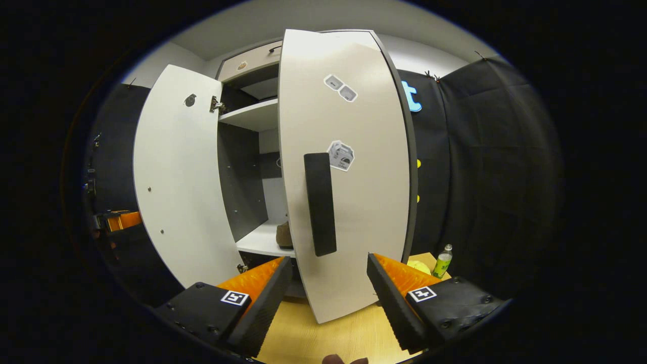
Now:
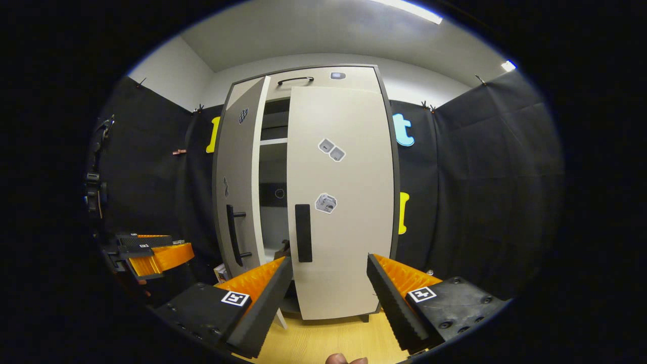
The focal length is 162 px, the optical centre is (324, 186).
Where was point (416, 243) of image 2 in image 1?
[430, 215]
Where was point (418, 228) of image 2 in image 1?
[432, 198]
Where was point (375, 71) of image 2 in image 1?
[372, 35]
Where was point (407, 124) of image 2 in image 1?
[413, 91]
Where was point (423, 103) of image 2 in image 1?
[427, 73]
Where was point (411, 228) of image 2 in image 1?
[424, 198]
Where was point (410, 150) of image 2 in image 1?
[418, 116]
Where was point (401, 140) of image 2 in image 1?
[408, 107]
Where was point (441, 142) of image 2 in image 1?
[449, 109]
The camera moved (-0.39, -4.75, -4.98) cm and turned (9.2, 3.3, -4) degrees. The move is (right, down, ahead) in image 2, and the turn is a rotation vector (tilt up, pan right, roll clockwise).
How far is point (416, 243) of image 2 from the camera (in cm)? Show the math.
In image 1: (430, 215)
Lens distortion: too large to triangulate
Depth ≈ 105.2 cm
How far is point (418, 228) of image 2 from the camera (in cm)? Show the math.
In image 1: (432, 198)
Lens distortion: too large to triangulate
Depth ≈ 105.7 cm
